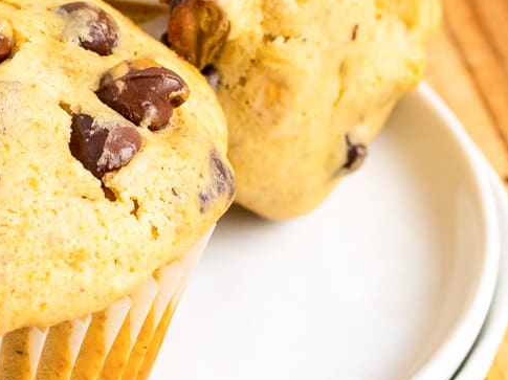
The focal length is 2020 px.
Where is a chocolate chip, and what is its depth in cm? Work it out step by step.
Position in the image: (142, 92)
Opposite edges: (100, 83), (185, 101)
Size in pixels = √((185 − 100)² + (101 − 83)²) = 87 px
Actual size ≈ 1.2 cm
Distance from the camera = focal length × actual size / size in pixels = 2020 × 1.2 / 87 = 27.9 cm
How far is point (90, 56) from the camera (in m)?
0.278
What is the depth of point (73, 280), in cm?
25.4
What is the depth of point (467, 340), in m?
0.283
